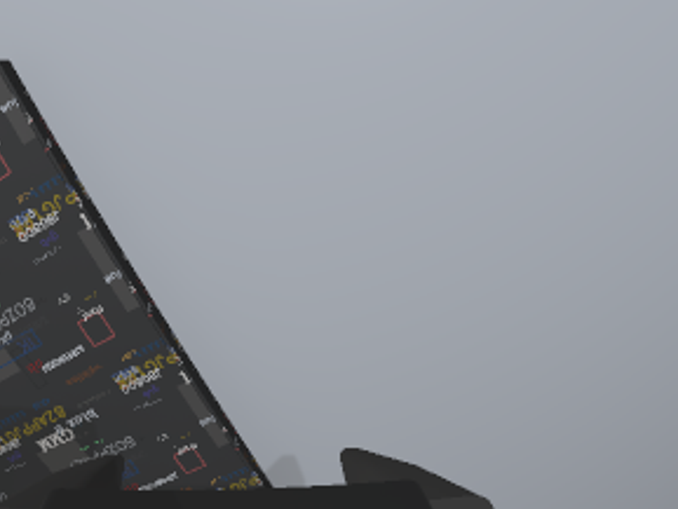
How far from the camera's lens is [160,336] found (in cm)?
16.0

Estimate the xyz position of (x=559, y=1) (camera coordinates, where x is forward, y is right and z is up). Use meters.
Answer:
(0.170, 0.077, 0.087)

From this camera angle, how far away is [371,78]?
16.4 cm

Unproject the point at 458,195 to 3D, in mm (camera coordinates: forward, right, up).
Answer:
(183, 40, 20)

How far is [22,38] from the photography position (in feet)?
0.44

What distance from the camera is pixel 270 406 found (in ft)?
0.62

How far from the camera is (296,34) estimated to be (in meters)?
0.15

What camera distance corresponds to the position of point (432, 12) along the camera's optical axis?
0.16 meters

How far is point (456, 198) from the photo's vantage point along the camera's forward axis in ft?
0.60

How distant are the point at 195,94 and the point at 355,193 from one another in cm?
5.7

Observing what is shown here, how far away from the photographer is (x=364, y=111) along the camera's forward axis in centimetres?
16.7

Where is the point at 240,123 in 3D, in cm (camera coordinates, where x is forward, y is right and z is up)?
(15.9, -2.8, 3.9)

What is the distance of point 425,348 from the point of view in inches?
7.80
